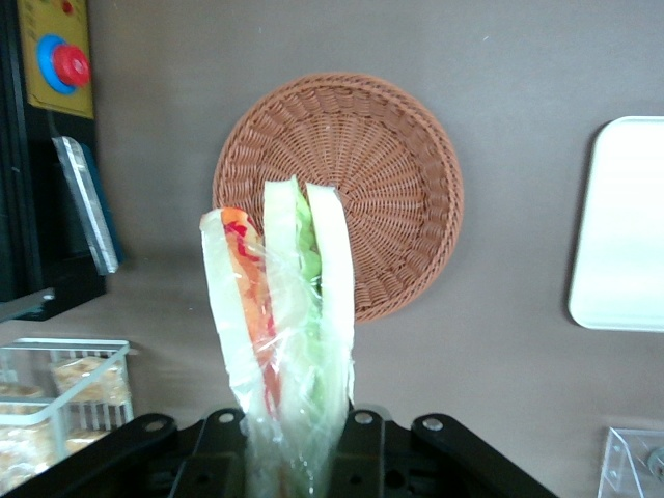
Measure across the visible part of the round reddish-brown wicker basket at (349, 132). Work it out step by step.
Actual span ≈ 28.2 cm
Edges: (255, 104), (447, 259)
Span in the image = √((447 - 255)² + (259 - 104)²) = 247 px
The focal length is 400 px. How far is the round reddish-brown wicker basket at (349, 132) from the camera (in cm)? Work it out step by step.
Distance from the camera = focal length · actual span / span in the image = 400 · 28.2 / 247 = 45.7 cm
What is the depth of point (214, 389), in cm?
60.1
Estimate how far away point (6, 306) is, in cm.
37.5
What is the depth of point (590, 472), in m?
0.584
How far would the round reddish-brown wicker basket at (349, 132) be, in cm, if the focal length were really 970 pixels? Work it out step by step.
Distance from the camera = focal length · actual span / span in the image = 970 · 28.2 / 247 = 110.7 cm
